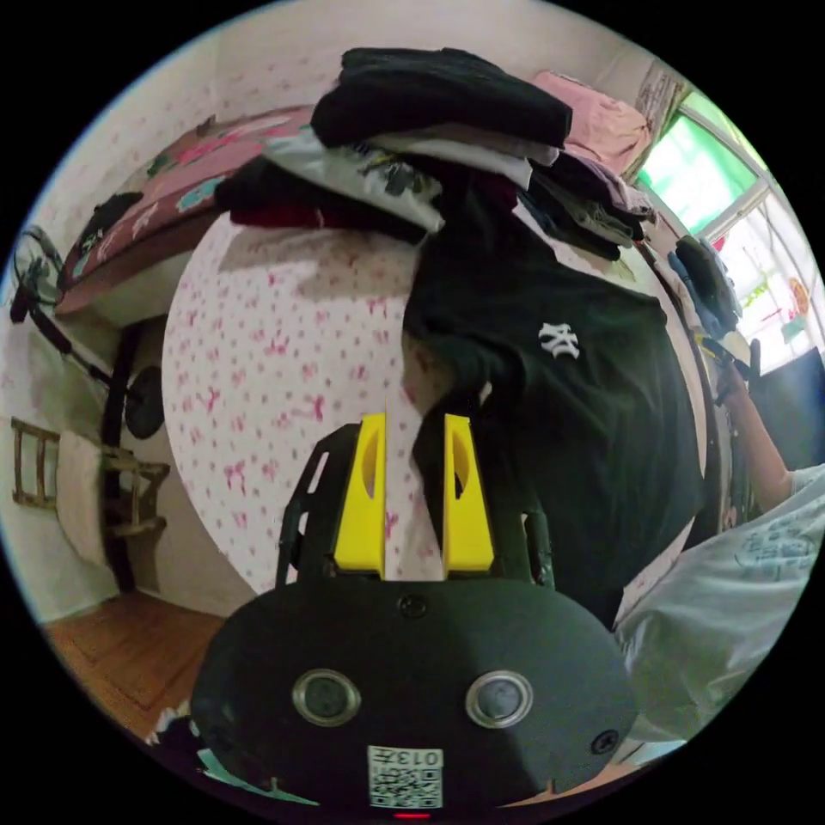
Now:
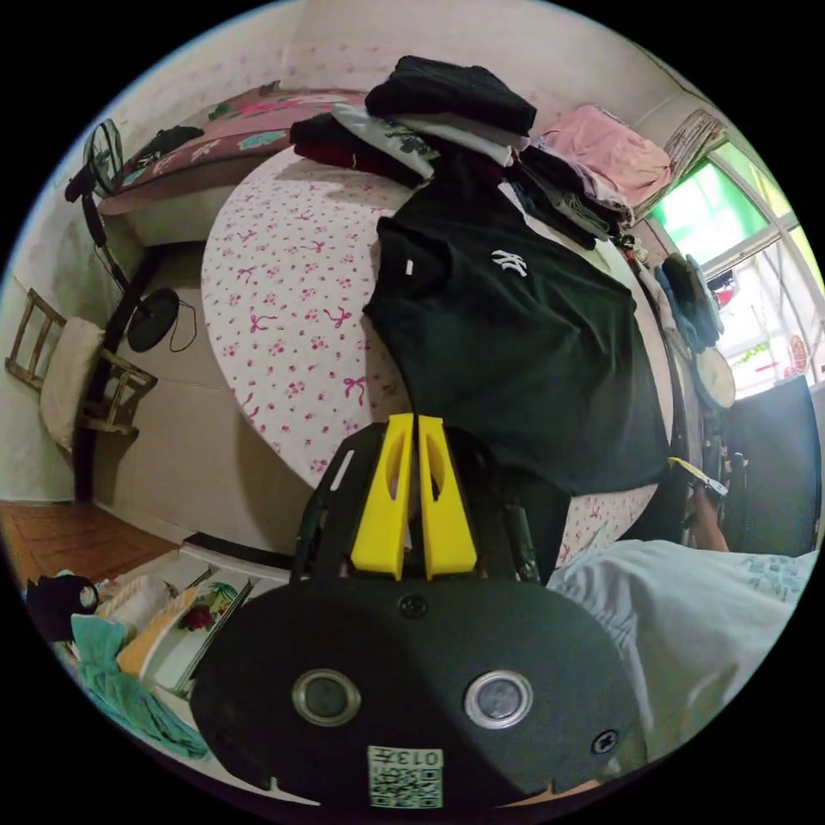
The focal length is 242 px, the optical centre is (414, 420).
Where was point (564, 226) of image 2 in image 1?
[586, 240]
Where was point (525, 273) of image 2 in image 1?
[578, 352]
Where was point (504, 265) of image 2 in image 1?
[556, 351]
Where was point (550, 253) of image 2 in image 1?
[589, 296]
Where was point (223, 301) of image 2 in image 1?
[229, 522]
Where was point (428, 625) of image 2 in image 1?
on the gripper
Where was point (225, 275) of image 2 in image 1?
[212, 479]
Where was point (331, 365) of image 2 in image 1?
hidden
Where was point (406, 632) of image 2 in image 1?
on the gripper
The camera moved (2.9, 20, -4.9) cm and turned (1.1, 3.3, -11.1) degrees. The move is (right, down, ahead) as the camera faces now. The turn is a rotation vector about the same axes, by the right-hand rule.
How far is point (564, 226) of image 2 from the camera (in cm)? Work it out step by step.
Match in image 1: (586, 240)
Lens distortion: too large to triangulate
Depth ≈ 42.6 cm
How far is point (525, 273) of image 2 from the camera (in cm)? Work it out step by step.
Match in image 1: (578, 352)
Lens distortion: too large to triangulate
Depth ≈ 33.6 cm
